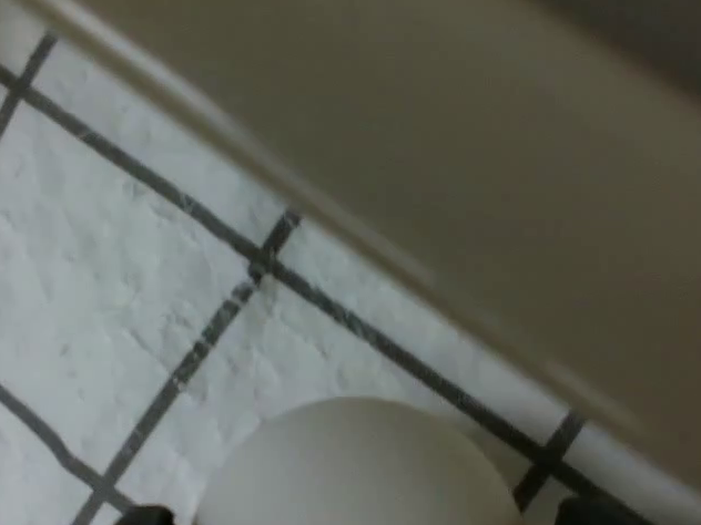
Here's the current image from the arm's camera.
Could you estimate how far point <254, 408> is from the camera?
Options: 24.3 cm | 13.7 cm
13.7 cm

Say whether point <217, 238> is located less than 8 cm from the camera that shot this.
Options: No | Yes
No

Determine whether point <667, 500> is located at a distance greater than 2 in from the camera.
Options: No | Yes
Yes

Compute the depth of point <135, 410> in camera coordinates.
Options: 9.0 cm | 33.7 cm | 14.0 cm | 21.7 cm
14.0 cm

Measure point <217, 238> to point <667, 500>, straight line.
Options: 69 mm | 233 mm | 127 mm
69 mm

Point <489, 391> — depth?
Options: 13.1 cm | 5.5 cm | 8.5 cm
13.1 cm

